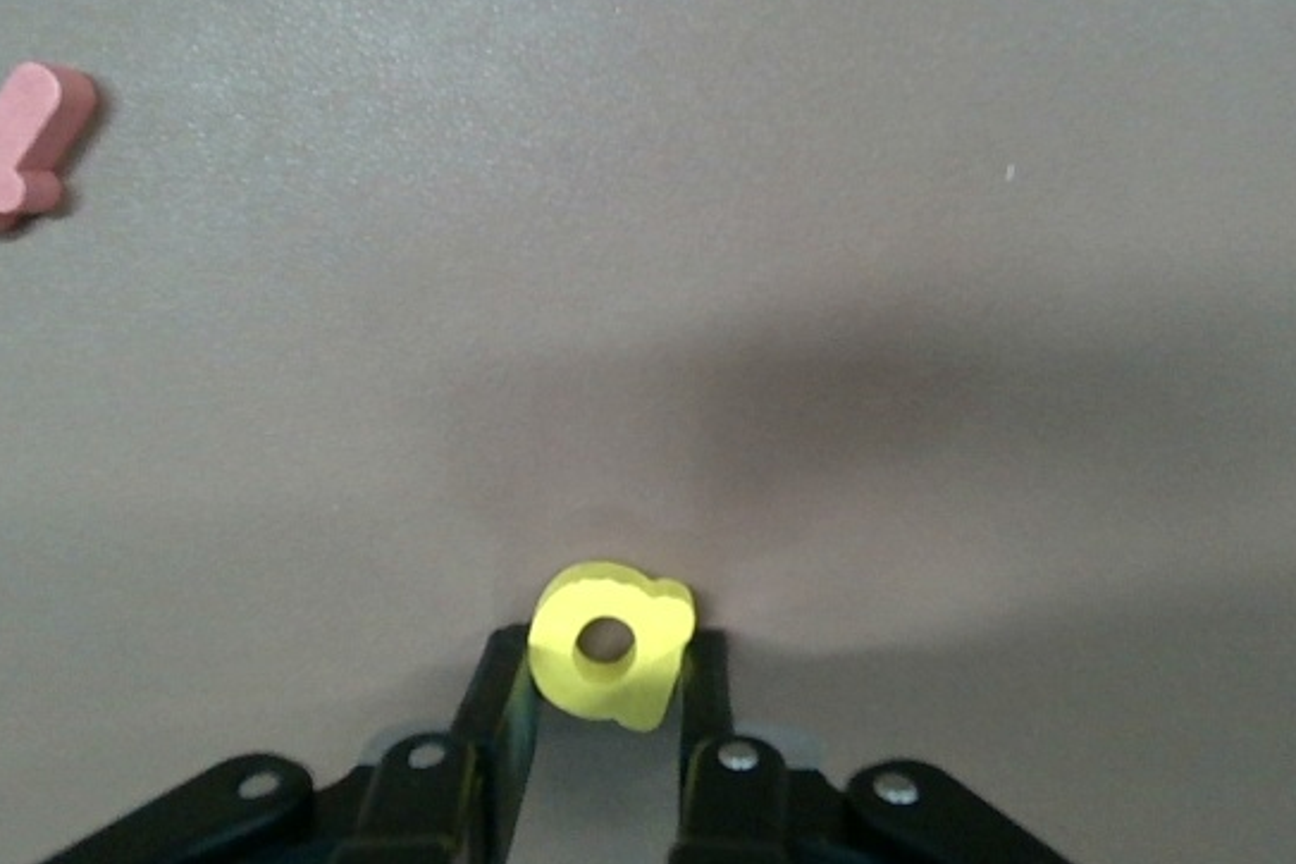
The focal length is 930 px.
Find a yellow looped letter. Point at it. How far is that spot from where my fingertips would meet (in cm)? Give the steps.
Where the fingertips would meet: at (611, 688), depth ≈ 16.4 cm
Yellow looped letter: at (631, 688), depth ≈ 14.7 cm
Ahead = object depth − fingertip depth = 14.7 − 16.4 = -1.7 cm
Right of the fingertips ≈ 0.4 cm
Down from the fingertips ≈ -0.6 cm
Straight-line distance = √(ahead² + right² + down²) = √((-1.7)² + 0.4² + (-0.6)²) = 1.8 cm
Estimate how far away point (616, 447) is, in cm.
15.2
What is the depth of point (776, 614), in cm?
15.5
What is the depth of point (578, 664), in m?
0.149
